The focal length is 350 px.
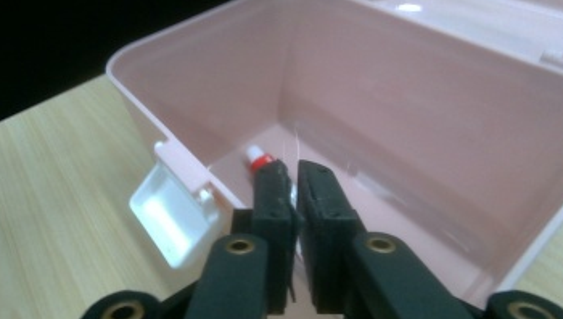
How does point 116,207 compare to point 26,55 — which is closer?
point 116,207

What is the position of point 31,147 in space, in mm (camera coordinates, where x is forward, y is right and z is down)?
(334, -251, -12)

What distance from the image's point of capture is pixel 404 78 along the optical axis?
238mm

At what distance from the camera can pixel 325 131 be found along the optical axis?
0.33 meters

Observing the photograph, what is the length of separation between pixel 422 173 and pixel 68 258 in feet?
0.90

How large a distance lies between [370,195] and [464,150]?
0.249ft

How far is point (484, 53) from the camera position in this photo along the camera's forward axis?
18.9 centimetres

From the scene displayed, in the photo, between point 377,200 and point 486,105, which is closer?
point 486,105

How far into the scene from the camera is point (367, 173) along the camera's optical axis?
29.4 cm

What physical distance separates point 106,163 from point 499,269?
0.32 meters

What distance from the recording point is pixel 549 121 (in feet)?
0.59

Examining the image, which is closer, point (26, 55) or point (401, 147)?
point (401, 147)

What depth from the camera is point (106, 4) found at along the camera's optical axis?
1.564 ft

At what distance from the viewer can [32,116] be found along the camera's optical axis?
367 mm

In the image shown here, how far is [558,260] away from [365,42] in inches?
7.58

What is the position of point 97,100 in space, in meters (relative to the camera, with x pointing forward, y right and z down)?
(0.379, -0.206, -0.066)

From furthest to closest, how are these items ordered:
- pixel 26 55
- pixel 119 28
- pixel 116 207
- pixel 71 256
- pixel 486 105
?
pixel 119 28 > pixel 26 55 > pixel 116 207 > pixel 71 256 > pixel 486 105

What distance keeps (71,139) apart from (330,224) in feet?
1.15

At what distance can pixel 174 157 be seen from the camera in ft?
0.47

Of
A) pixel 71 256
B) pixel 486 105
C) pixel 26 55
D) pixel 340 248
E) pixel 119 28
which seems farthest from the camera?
pixel 119 28

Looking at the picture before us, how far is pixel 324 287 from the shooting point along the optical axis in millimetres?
75

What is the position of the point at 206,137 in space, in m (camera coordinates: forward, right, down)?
(0.288, -0.062, -0.018)

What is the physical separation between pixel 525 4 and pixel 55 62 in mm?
520
